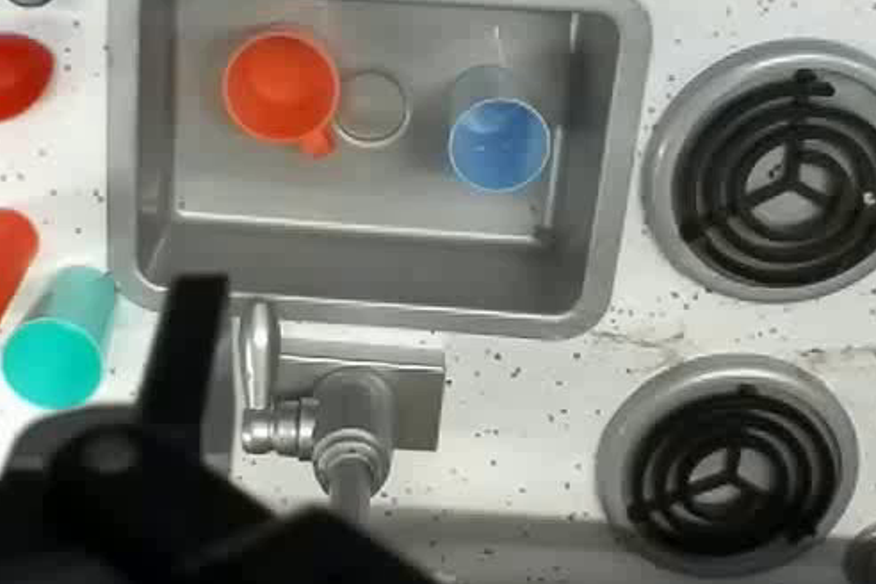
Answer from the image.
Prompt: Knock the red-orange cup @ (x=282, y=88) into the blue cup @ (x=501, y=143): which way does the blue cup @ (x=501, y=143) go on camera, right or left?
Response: right

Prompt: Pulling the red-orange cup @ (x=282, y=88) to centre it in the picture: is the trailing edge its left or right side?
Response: left

